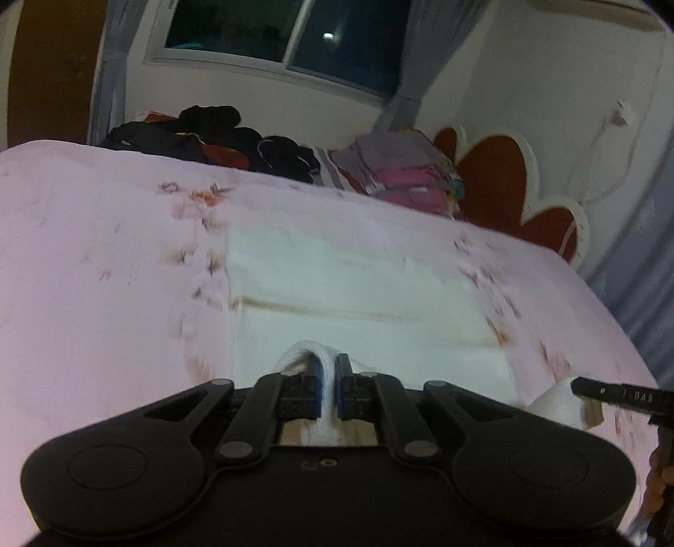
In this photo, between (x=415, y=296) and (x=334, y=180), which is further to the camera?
(x=334, y=180)

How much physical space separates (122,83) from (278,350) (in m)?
2.019

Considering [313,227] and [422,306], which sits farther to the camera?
[313,227]

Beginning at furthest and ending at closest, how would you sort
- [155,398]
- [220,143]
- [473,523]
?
1. [220,143]
2. [155,398]
3. [473,523]

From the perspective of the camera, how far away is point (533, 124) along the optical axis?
1.288m

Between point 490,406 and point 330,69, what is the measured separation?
7.094ft

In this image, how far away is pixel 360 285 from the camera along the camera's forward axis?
434 mm

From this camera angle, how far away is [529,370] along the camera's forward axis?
424mm

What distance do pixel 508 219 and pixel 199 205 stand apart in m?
1.480

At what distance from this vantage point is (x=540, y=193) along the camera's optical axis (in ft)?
4.093

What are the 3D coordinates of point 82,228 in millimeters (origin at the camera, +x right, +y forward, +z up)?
(-338, 323, 78)

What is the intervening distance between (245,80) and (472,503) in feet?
6.883

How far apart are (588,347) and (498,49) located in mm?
2056

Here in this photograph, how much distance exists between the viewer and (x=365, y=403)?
0.101 m

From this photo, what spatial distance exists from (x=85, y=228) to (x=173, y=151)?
33.35 inches

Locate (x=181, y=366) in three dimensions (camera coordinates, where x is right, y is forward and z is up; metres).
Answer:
(-0.134, 0.253, -0.073)

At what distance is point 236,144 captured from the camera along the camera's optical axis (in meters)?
1.241

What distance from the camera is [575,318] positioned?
639 millimetres

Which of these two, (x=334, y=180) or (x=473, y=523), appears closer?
(x=473, y=523)

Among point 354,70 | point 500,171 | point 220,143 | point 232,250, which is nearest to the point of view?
point 232,250

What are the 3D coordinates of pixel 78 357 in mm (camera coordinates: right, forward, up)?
(-227, 209, -65)

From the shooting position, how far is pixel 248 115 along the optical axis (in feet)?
5.675

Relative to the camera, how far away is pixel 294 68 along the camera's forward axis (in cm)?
163.9
